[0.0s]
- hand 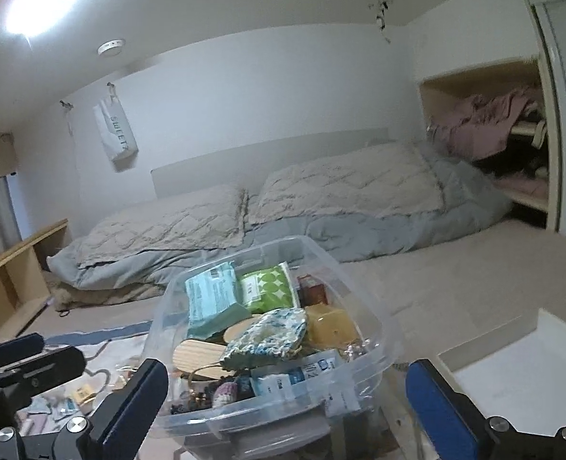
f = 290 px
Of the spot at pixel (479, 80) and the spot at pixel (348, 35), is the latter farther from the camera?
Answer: Yes.
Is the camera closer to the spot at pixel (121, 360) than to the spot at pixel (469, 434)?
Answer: No.
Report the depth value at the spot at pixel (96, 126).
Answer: Maybe 1.173m.
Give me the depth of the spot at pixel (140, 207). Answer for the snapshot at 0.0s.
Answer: Approximately 1.114m.
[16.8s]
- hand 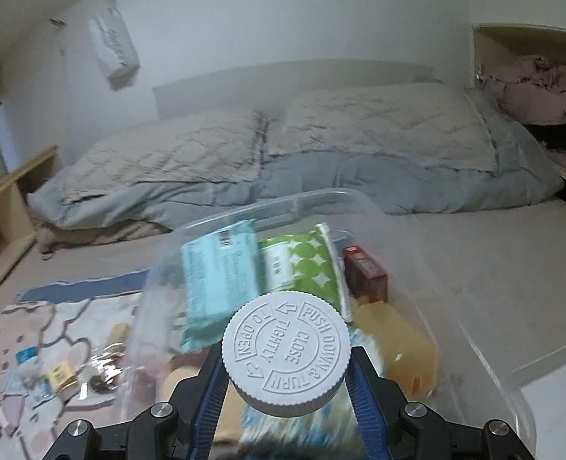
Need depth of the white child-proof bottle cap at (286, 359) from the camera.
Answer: That's 0.095m.
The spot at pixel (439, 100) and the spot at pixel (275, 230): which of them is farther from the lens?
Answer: The farther one is the spot at pixel (439, 100).
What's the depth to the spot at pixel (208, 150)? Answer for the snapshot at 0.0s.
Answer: It's about 1.288m away.
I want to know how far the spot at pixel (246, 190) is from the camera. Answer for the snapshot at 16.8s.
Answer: Roughly 0.745m.
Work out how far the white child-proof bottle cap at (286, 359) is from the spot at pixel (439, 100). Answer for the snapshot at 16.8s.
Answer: 0.976m
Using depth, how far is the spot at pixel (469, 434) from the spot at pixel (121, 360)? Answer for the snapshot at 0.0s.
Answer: Around 0.718m, point to point.
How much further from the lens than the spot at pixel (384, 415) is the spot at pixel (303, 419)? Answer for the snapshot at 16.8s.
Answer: The spot at pixel (303, 419) is 0.073m farther back.
